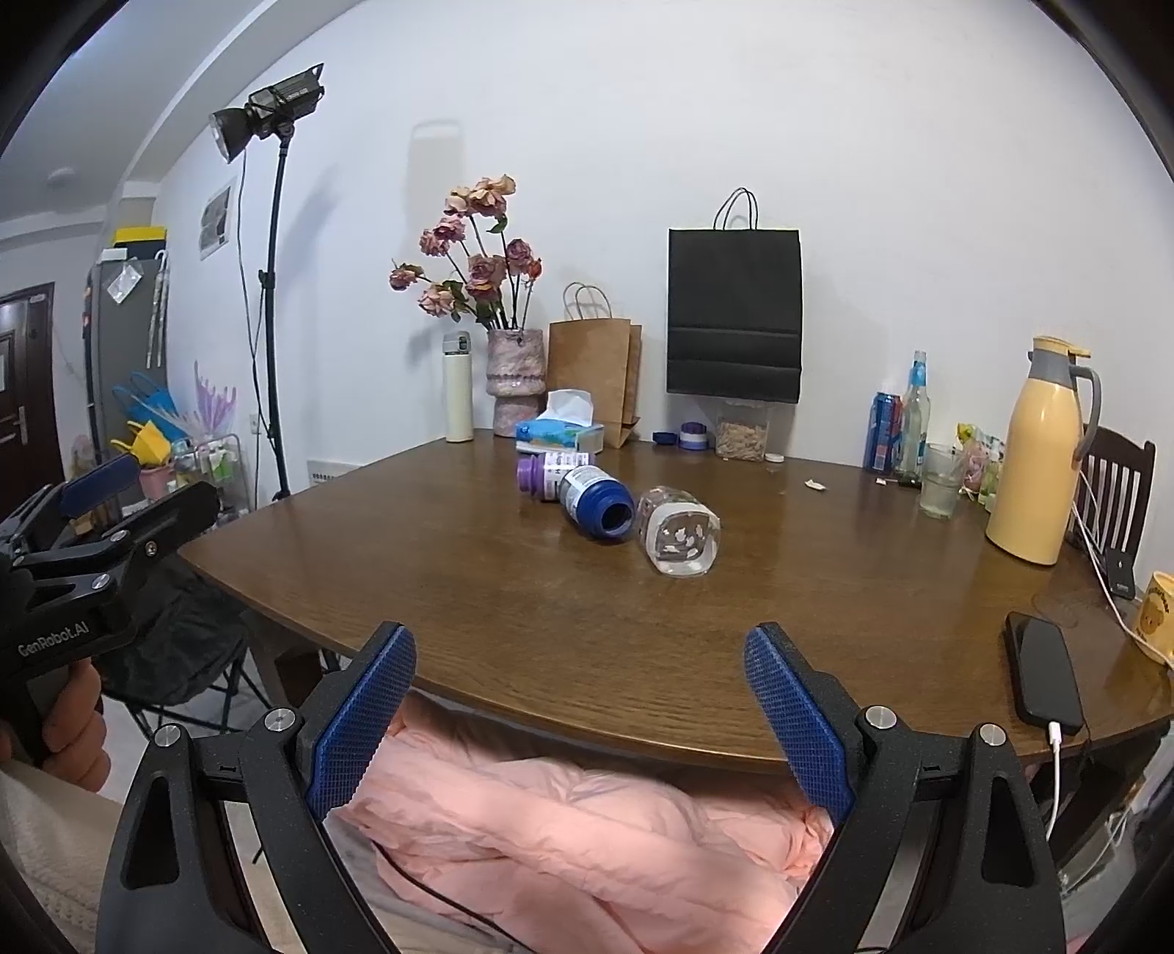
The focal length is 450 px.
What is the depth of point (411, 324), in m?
1.105
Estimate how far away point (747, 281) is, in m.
0.701
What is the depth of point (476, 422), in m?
1.115
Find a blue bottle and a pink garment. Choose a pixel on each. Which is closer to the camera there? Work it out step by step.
Blue bottle: at (593, 498), depth ≈ 46.2 cm
Pink garment: at (596, 859), depth ≈ 19.1 cm
Depths: 19.1 < 46.2
Answer: pink garment
